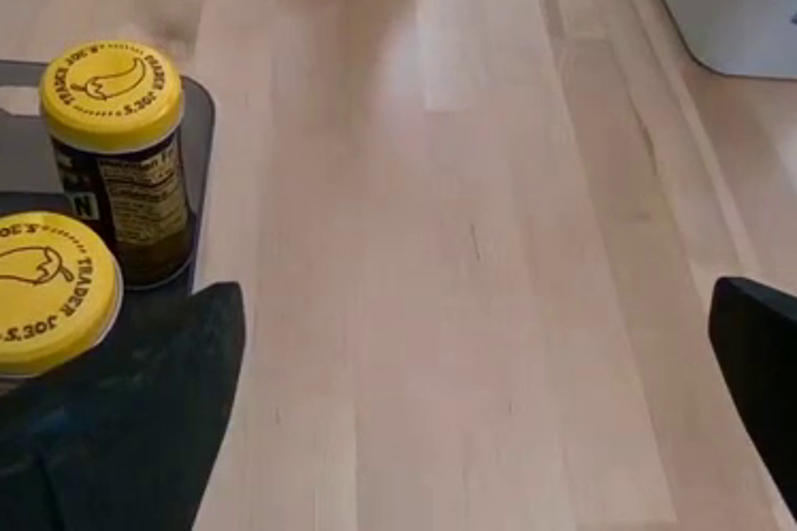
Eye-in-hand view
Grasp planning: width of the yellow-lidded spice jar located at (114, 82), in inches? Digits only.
1.7

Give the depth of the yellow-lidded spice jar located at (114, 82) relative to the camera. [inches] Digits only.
9.6

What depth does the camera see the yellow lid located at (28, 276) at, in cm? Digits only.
19.5

